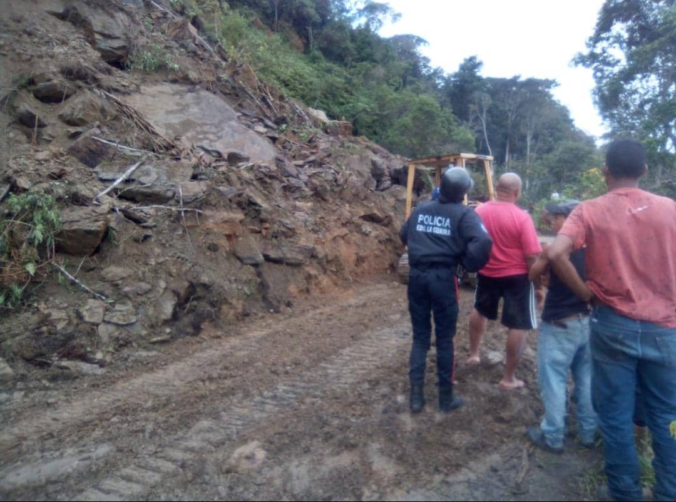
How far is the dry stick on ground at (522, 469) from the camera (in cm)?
364.3
